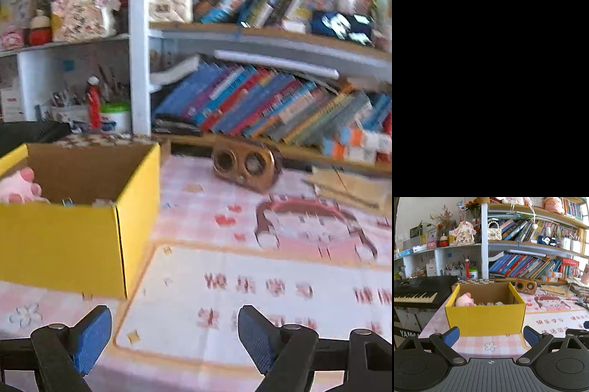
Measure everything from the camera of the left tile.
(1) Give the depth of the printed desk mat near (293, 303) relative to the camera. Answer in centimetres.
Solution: Somewhere near 35.3 centimetres.
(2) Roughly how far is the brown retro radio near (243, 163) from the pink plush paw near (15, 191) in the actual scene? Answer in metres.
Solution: About 0.410 metres apart.
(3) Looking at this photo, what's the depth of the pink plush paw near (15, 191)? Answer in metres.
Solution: Around 0.392 metres.
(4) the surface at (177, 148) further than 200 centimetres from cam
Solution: No
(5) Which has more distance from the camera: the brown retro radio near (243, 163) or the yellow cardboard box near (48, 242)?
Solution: The brown retro radio is deeper.
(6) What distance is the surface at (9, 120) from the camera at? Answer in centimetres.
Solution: The surface at (9, 120) sits about 95.4 centimetres away.
